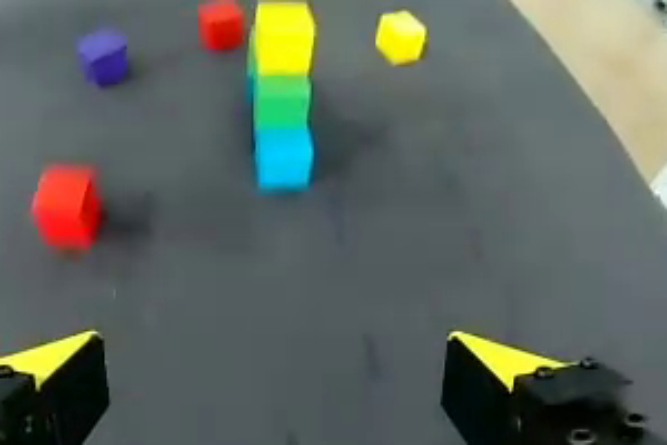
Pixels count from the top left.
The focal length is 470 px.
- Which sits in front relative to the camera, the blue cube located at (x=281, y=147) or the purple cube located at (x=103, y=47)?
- the blue cube
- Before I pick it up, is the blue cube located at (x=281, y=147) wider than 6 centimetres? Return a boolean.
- false
